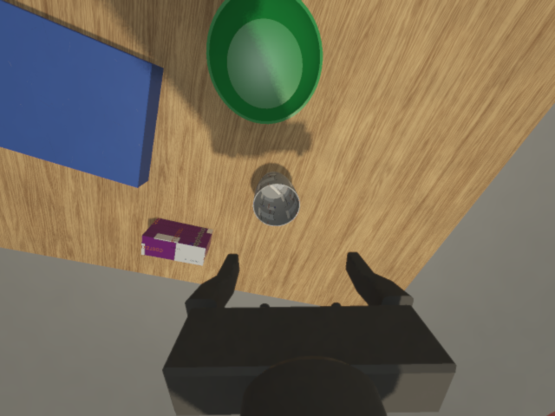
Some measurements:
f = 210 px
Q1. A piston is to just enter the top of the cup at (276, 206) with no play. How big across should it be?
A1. 3 in

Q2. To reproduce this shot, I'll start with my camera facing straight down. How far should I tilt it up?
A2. 27 deg

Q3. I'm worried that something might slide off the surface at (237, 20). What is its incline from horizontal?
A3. 65 deg

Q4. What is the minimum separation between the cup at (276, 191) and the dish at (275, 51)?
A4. 3 in

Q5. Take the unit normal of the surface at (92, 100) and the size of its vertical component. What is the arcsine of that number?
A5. 90 deg

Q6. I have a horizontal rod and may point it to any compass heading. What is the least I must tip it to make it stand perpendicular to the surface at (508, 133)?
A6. 90 deg

